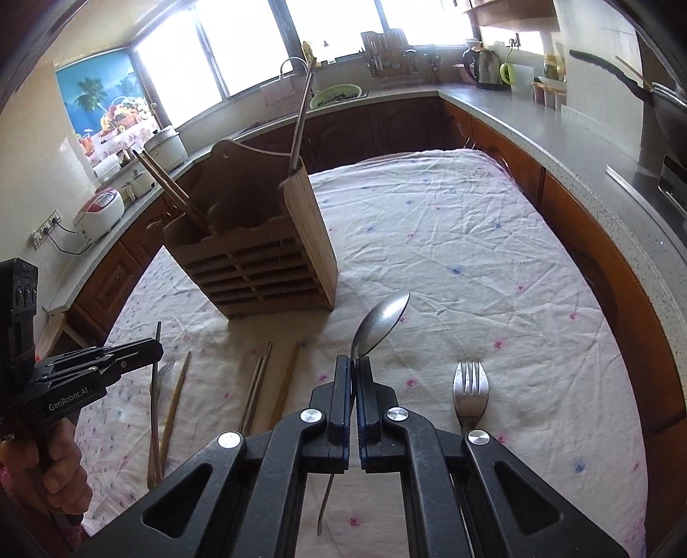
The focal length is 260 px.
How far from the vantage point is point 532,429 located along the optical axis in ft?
0.474

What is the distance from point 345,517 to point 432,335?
0.558 ft

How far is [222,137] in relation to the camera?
165.5 centimetres

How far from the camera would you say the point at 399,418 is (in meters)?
0.078

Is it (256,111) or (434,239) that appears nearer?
(434,239)

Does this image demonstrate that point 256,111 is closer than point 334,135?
No

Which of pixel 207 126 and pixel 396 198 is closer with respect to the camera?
pixel 396 198

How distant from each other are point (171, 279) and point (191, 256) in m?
0.264

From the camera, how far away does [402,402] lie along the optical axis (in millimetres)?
194

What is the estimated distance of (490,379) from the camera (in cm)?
18.4

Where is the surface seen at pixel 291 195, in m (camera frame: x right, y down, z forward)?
(-0.045, -0.078, 0.195)

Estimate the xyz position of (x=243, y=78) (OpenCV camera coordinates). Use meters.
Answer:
(-0.833, -1.710, 1.441)

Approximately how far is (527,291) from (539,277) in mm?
27

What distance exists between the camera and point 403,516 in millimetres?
133

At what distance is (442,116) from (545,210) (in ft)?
3.061

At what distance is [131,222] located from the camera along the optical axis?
0.895m

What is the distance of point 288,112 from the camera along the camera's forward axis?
1.502 meters

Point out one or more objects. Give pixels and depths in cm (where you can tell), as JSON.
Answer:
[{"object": "metal spoon", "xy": [382, 322]}, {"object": "fork", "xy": [470, 391], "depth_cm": 17.5}, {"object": "rice cooker", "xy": [101, 213]}]
